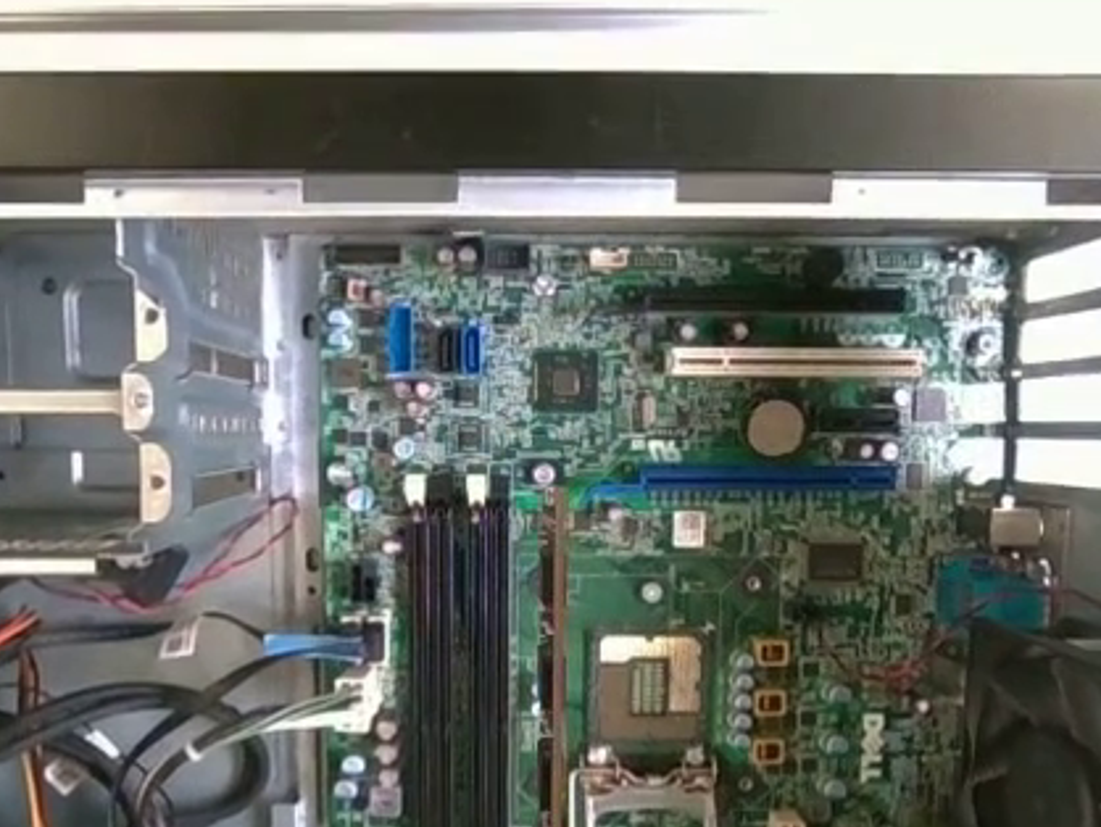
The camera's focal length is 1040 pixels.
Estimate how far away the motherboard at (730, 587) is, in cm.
37.5
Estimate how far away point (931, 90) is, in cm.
20.5
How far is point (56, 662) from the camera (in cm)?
38.2
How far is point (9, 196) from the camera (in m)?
0.21
